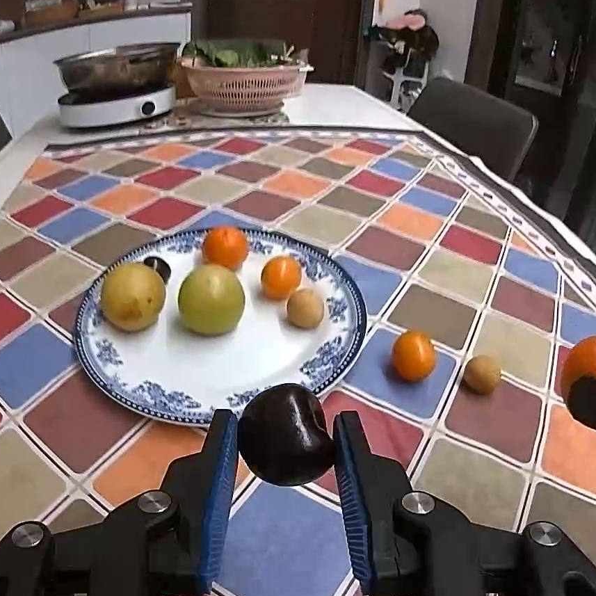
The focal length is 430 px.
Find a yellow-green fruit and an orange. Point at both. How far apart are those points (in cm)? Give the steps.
Yellow-green fruit: pixel (133, 292), depth ≈ 27.9 cm
Orange: pixel (412, 355), depth ≈ 27.2 cm
Offset across the image ≈ 19.1 cm
Depth offset = 27.9 − 27.2 = 0.7 cm
Distance = √(offset across the image² + depth offset²) = √(19.1² + 0.7²) = 19.1 cm
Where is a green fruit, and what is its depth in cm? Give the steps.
Pixel: (211, 295)
Edge pixels: (211, 263), (211, 335)
Apparent span = 335 − 263 = 72 px
Actual span ≈ 5.0 cm
Distance = focal length × actual span ÷ apparent span = 430 × 5.0 ÷ 72 = 29.9 cm
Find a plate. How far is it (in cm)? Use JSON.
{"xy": [172, 374], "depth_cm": 27.1}
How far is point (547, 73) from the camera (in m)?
2.030
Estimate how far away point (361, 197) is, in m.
0.503
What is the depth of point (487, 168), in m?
0.664
